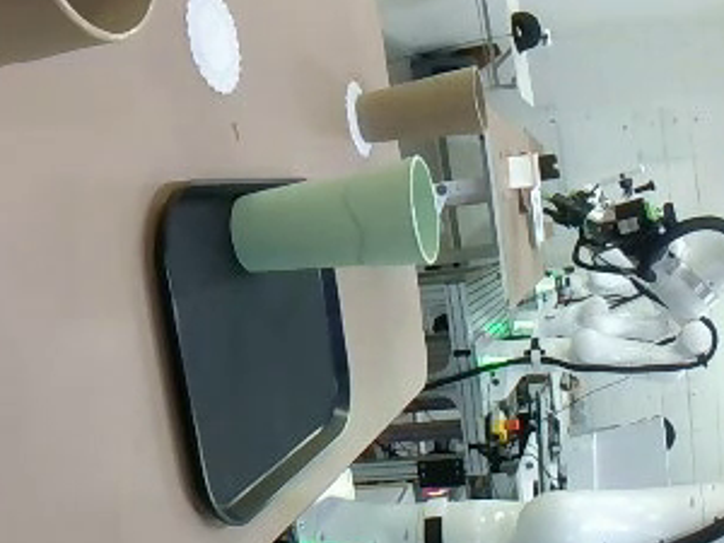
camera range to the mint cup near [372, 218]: 65.4 centimeters
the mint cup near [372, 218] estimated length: 16.9 centimeters
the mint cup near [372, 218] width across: 6.8 centimeters
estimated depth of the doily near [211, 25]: 69.7 centimeters
